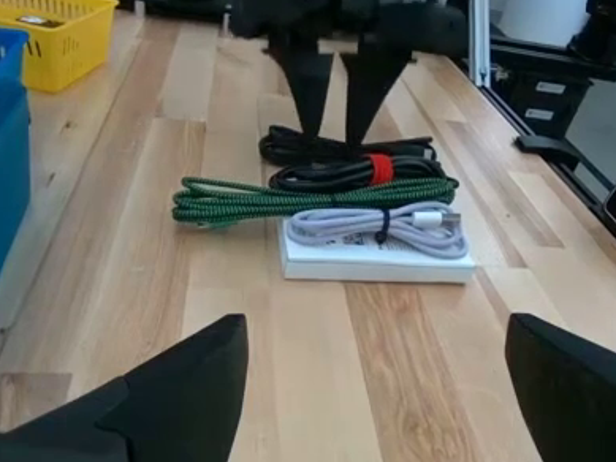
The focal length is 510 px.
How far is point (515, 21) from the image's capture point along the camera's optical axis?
8.655 ft

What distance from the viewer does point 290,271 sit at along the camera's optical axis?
317 millimetres

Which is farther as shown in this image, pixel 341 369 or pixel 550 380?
pixel 341 369

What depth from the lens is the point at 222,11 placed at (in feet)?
2.326

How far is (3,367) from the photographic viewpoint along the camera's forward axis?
23.8cm

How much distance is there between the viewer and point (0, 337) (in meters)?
0.251

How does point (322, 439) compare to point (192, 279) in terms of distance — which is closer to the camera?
point (322, 439)

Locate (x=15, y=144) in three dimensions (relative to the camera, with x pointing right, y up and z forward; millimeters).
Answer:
(-157, 46, 284)

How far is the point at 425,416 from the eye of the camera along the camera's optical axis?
253 mm

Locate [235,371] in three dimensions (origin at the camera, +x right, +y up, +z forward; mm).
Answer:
(-13, -26, 95)

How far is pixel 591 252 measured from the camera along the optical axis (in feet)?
1.326

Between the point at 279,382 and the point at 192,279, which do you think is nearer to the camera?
the point at 279,382

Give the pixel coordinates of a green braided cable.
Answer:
(300, 201)

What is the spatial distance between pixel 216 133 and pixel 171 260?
0.176m

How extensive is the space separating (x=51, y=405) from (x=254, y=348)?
0.314 feet

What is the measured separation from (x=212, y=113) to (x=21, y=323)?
0.932ft

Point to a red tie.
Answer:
(377,168)

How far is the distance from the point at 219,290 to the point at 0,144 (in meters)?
0.132

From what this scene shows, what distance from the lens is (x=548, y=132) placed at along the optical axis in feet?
2.923
